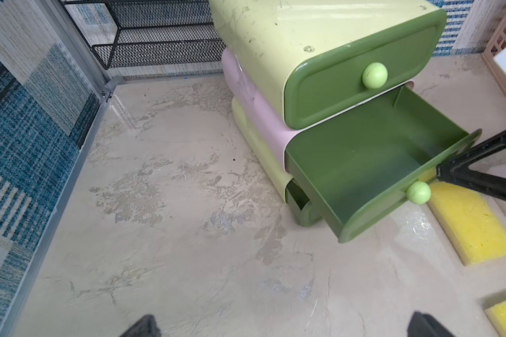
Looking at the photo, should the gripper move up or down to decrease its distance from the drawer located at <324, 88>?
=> Up.
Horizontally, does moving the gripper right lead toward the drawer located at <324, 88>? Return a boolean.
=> True
